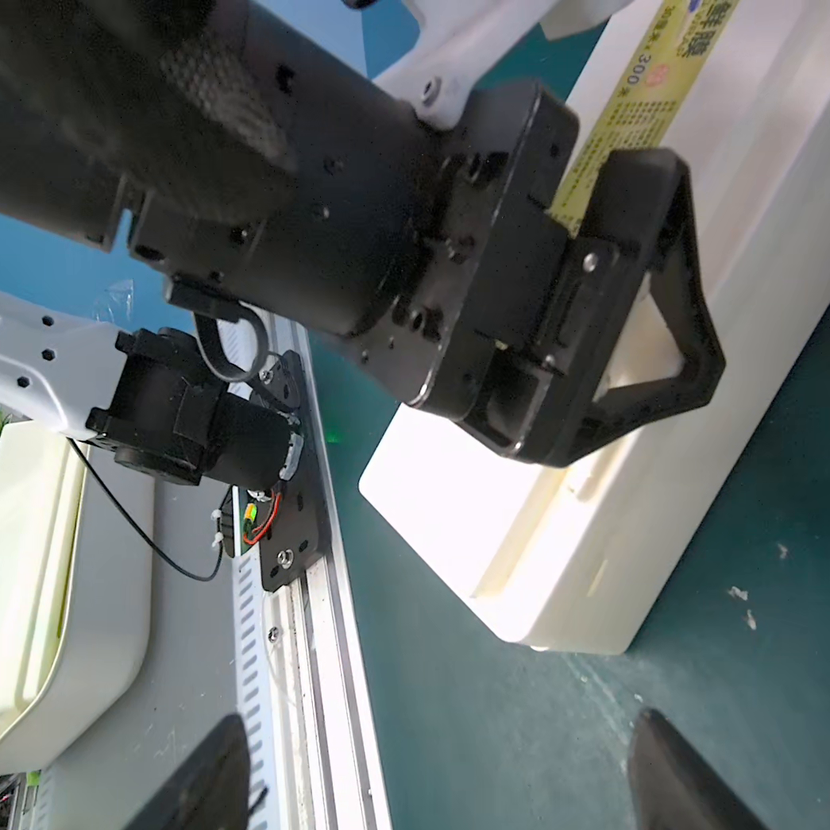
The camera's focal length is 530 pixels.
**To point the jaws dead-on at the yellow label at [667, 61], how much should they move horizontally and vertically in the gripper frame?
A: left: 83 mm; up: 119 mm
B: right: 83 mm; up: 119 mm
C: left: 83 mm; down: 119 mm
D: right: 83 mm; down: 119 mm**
B

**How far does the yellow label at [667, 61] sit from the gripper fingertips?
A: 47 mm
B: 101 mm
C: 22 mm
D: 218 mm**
D

